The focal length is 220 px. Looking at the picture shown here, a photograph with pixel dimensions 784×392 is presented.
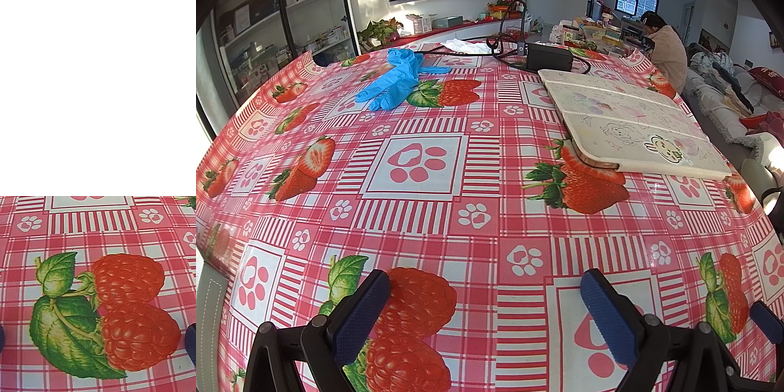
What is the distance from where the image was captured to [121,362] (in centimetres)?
10.9

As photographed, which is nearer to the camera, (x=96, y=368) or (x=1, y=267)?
(x=96, y=368)

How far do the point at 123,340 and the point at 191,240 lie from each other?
3.60 inches

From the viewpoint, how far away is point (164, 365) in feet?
0.354

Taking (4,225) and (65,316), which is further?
(4,225)

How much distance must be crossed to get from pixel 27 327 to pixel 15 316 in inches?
0.41

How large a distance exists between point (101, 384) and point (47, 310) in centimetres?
5.1

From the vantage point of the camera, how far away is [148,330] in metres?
0.117

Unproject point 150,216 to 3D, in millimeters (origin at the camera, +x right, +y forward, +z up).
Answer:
(42, 160, 60)

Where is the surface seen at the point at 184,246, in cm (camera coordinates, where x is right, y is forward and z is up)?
(6.3, 14.5, 3.3)

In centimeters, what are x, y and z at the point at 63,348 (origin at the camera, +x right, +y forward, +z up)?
(-1.8, 11.1, -2.9)

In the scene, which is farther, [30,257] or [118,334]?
[30,257]

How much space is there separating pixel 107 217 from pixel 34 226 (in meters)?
0.057

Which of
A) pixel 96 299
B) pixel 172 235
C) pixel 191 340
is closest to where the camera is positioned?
pixel 191 340

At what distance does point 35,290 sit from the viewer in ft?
0.414

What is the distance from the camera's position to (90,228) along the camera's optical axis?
0.152m

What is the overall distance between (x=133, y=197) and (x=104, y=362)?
5.36 inches

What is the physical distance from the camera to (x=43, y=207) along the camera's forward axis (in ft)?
0.532

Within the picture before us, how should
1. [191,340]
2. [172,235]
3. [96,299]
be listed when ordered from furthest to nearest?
1. [172,235]
2. [96,299]
3. [191,340]

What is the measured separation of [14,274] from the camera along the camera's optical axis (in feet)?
0.429

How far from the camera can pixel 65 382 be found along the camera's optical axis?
0.338 feet

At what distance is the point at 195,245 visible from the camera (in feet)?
0.479
